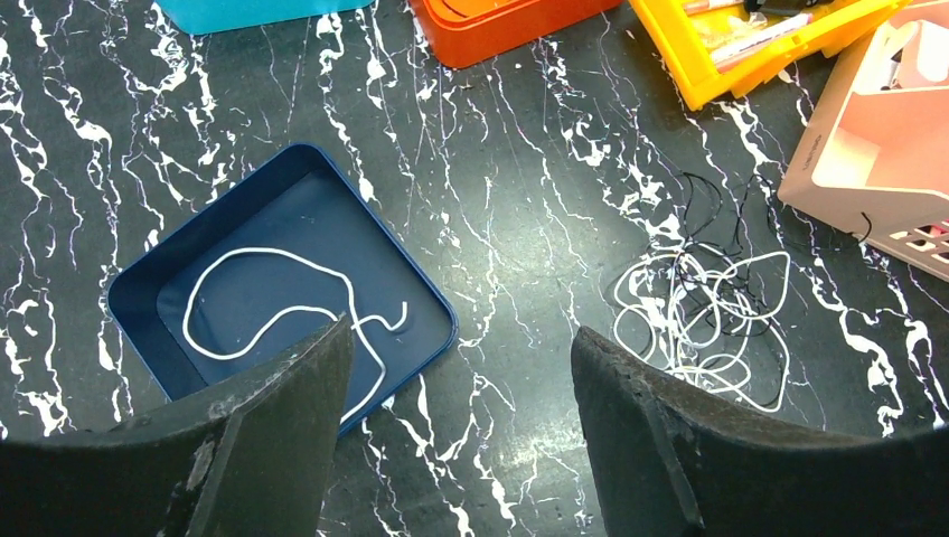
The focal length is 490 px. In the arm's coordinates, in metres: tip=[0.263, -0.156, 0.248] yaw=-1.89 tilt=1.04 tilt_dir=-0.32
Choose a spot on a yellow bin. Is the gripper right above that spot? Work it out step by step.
Yellow bin: pixel (838, 28)
Spot straight below the gripper: (458, 343)
Gap right in the image ≈ 0.272 m
Gap up in the image ≈ 0.224 m
Image right, in the arm's axes = (cos(yaw), sin(yaw)) = (cos(-1.89), sin(-1.89)) = (-0.314, -0.949)
Image up, in the arm's axes = (-sin(yaw), cos(yaw)) = (0.949, -0.314)
Move = gap right * image right + gap up * image up = 0.272 * (-0.314, -0.949) + 0.224 * (0.949, -0.314) = (0.127, -0.328) m
Goal = tip + move = (0.263, -0.156) + (0.127, -0.328) = (0.390, -0.484) m
Length of the move = sqrt(0.127^2 + (-0.328)^2) = 0.352 m
Lined up (within 0.02 m)? 0.352 >= 0.02, so no
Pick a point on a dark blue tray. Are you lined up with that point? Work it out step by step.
Dark blue tray: pixel (294, 209)
Spot straight below the gripper: (458, 343)
Gap right in the image ≈ -0.133 m
Gap up in the image ≈ 0.107 m
Image right, in the arm's axes = (cos(yaw), sin(yaw)) = (cos(-1.89), sin(-1.89)) = (-0.314, -0.949)
Image up, in the arm's axes = (-sin(yaw), cos(yaw)) = (0.949, -0.314)
Move = gap right * image right + gap up * image up = -0.133 * (-0.314, -0.949) + 0.107 * (0.949, -0.314) = (0.143, 0.093) m
Goal = tip + move = (0.263, -0.156) + (0.143, 0.093) = (0.406, -0.063) m
Length of the move = sqrt(0.143^2 + 0.093^2) = 0.171 m
Lined up (within 0.02 m)? 0.171 >= 0.02, so no
